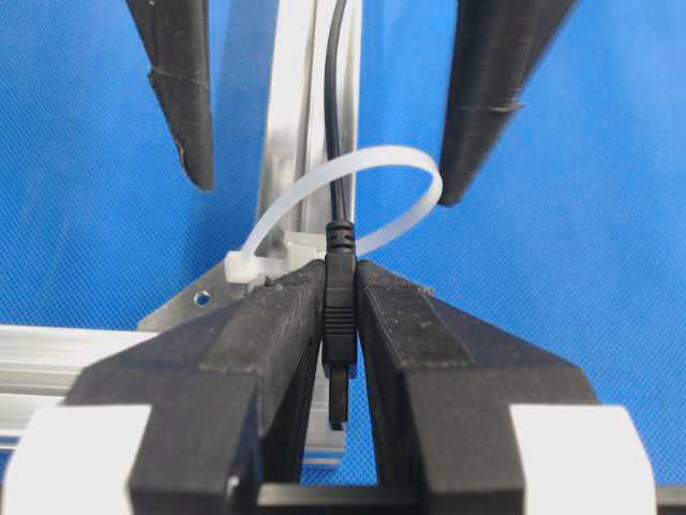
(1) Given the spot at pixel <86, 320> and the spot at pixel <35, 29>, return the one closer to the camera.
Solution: spot at pixel <86, 320>
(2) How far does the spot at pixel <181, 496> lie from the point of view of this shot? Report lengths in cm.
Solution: 6.0
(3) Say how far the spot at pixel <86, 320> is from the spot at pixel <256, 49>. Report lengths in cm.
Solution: 12.3
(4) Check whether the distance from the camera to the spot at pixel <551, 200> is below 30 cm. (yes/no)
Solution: Yes.
